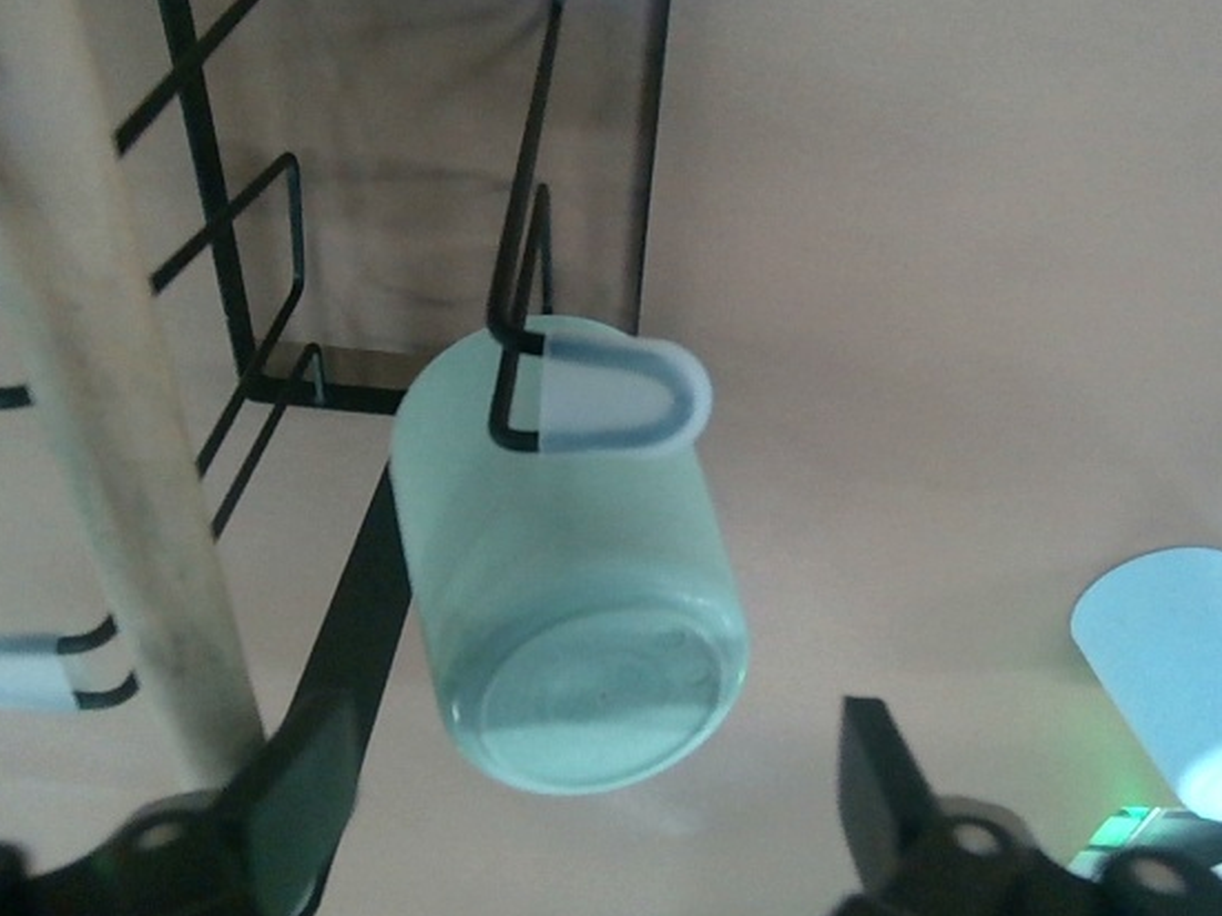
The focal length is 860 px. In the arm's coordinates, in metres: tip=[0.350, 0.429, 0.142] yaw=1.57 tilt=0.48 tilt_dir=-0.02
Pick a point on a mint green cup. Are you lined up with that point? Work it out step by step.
Mint green cup: at (575, 571)
Going straight down, the gripper lands at: (607, 719)
Offset right in the picture ~ -0.003 m
Offset up in the picture ~ 0.037 m
Picture right, in the arm's axes = (cos(yaw), sin(yaw)) = (cos(1.57), sin(1.57)) = (0.001, 1.000)
Picture up, in the arm's axes = (-sin(yaw), cos(yaw)) = (-1.000, 0.001)
Move = offset right * picture right + offset up * picture up = -0.003 * (0.001, 1.000) + 0.037 * (-1.000, 0.001) = (-0.037, -0.003) m
Target = tip + move = (0.350, 0.429) + (-0.037, -0.003) = (0.313, 0.426) m
Length of the move = sqrt((-0.037)**2 + (-0.003)**2) = 0.037 m
Lined up (within 0.02 m)? 0.037 >= 0.02, so no
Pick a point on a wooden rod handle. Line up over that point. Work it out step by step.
Wooden rod handle: at (94, 362)
Going straight down, the gripper lands at: (607, 719)
Offset right in the picture ~ -0.046 m
Offset up in the picture ~ 0.097 m
Picture right, in the arm's axes = (cos(yaw), sin(yaw)) = (cos(1.57), sin(1.57)) = (0.001, 1.000)
Picture up, in the arm's axes = (-sin(yaw), cos(yaw)) = (-1.000, 0.001)
Move = offset right * picture right + offset up * picture up = -0.046 * (0.001, 1.000) + 0.097 * (-1.000, 0.001) = (-0.097, -0.046) m
Target = tip + move = (0.350, 0.429) + (-0.097, -0.046) = (0.253, 0.383) m
Length of the move = sqrt((-0.097)**2 + (-0.046)**2) = 0.107 m
Already lined up (within 0.02 m)? 0.107 >= 0.02, so no
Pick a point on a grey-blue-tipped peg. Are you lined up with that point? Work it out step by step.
Grey-blue-tipped peg: at (597, 393)
Going straight down, the gripper lands at: (607, 719)
Offset right in the picture ~ 0.003 m
Offset up in the picture ~ 0.075 m
Picture right, in the arm's axes = (cos(yaw), sin(yaw)) = (cos(1.57), sin(1.57)) = (0.001, 1.000)
Picture up, in the arm's axes = (-sin(yaw), cos(yaw)) = (-1.000, 0.001)
Move = offset right * picture right + offset up * picture up = 0.003 * (0.001, 1.000) + 0.075 * (-1.000, 0.001) = (-0.075, 0.003) m
Target = tip + move = (0.350, 0.429) + (-0.075, 0.003) = (0.275, 0.432) m
Length of the move = sqrt((-0.075)**2 + 0.003**2) = 0.075 m
Lined up (within 0.02 m)? 0.075 >= 0.02, so no
